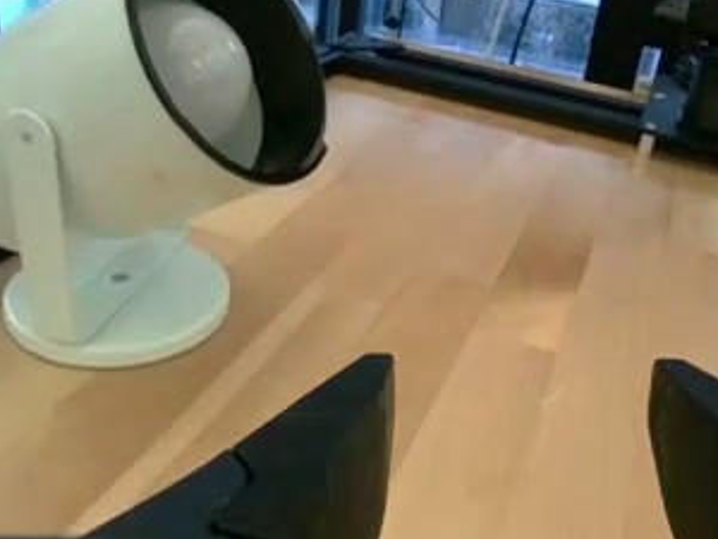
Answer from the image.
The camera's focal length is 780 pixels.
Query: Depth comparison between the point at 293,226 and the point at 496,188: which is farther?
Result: The point at 496,188
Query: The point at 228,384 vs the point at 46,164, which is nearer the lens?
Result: The point at 46,164
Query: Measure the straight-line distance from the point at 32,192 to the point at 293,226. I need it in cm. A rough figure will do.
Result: 20cm
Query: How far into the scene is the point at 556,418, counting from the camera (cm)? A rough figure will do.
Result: 35cm
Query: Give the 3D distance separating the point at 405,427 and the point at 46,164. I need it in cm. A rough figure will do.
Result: 18cm
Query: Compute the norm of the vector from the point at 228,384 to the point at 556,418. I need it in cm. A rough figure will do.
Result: 15cm
